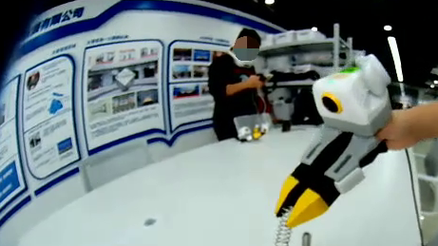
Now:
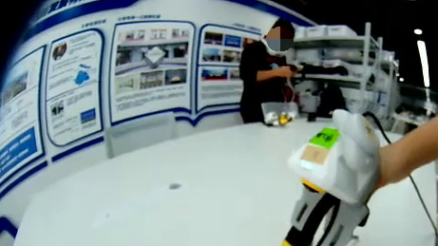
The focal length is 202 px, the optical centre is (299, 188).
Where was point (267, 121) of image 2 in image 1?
[240, 136]
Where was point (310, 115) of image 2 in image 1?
[284, 124]
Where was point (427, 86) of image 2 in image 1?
[400, 81]
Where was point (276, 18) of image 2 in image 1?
[241, 28]
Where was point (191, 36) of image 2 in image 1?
[160, 54]
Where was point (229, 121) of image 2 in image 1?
[203, 138]
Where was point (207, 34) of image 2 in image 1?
[176, 51]
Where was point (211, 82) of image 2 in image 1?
[183, 99]
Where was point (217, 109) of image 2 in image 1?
[191, 127]
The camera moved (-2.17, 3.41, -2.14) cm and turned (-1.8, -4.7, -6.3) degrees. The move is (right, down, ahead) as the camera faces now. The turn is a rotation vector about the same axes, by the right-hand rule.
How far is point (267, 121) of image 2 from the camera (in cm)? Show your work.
In image 1: (240, 136)
Lens distortion: small
Corrected for the turn = (240, 136) rotated by (1.8, 4.7, 6.3) degrees = (263, 125)
Parallax in x = 263 - 267 = -4 px, too small to triangulate
Depth ≈ 125.8 cm
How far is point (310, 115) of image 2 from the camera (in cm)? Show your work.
In image 1: (284, 124)
Lens distortion: small
Corrected for the turn = (284, 124) rotated by (1.8, 4.7, 6.3) degrees = (308, 117)
Parallax in x = 308 - 310 = -2 px, too small to triangulate
Depth ≈ 163.2 cm
